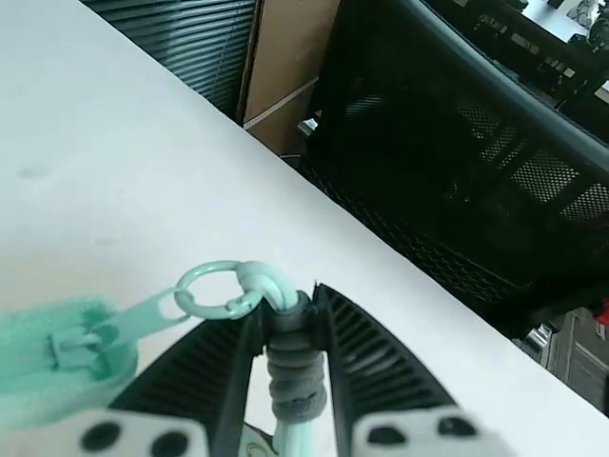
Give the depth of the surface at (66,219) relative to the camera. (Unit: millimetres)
It's roughly 331 mm from the lens.
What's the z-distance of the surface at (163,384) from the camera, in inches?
3.6 in from the camera.
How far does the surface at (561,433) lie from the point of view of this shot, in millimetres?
Its depth is about 379 mm.
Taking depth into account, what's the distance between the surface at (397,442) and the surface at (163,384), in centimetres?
Close to 4.9 cm.
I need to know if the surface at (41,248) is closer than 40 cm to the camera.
Yep
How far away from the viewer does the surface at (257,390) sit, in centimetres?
It's about 30.2 cm away.
